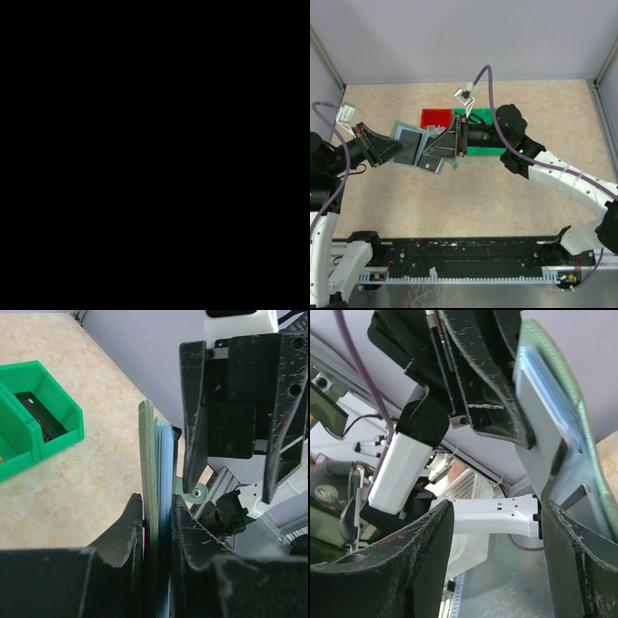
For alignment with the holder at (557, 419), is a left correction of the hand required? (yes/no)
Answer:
No
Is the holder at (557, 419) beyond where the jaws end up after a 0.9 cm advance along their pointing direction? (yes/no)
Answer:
Yes
